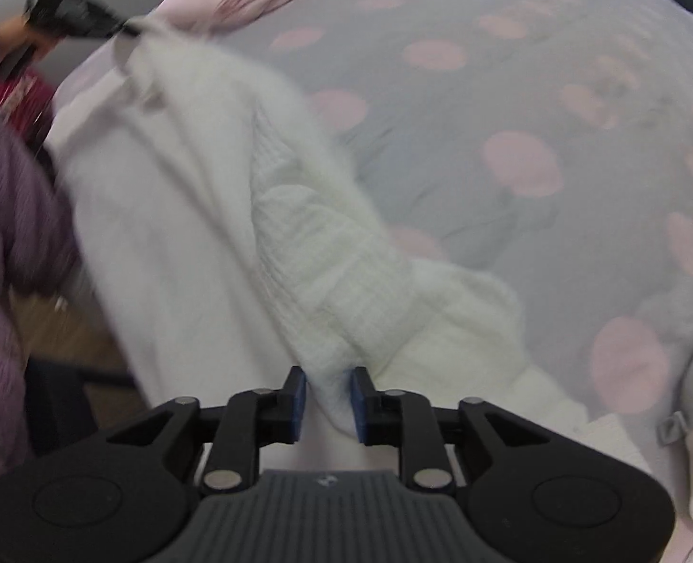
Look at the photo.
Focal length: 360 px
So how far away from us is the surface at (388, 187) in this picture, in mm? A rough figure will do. 291 mm
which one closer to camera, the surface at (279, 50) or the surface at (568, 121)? the surface at (568, 121)
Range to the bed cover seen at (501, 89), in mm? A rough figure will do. 325 mm
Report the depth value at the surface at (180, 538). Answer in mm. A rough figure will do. 38 mm
